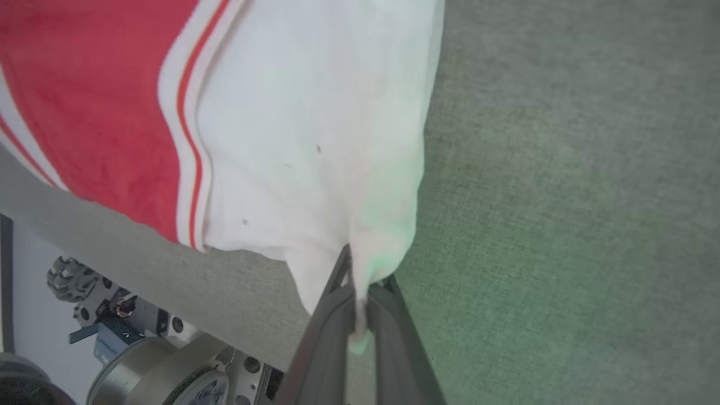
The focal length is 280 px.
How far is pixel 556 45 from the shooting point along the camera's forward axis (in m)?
0.095

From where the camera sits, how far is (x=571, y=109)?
9.7cm

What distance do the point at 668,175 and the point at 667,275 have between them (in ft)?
0.122

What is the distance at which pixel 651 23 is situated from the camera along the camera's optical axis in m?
0.085

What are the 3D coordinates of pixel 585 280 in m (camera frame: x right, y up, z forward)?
(0.086, -0.030, 0.102)

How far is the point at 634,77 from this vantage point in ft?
0.293

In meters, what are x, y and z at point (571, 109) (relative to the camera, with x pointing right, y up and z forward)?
(0.076, 0.033, 0.097)

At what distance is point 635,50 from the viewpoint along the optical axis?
0.288 ft

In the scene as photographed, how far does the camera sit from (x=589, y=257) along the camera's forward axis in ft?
0.334

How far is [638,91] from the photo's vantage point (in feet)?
0.295

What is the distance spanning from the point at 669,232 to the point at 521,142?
0.061 metres

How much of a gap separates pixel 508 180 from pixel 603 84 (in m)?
0.044

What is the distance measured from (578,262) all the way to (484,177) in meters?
0.047

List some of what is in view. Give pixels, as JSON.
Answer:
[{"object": "roller wheel", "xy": [70, 278]}]

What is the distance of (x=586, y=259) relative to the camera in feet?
0.334
